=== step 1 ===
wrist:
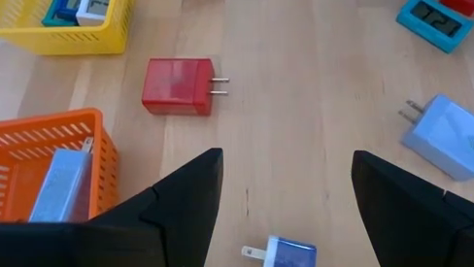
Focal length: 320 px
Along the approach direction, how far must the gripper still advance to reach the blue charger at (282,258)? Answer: about 7 cm
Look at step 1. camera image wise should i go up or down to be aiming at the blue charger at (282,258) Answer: down
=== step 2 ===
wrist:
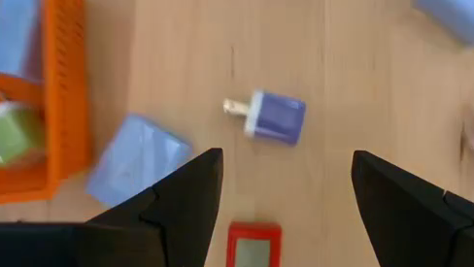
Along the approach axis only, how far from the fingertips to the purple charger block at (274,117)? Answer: about 8 cm
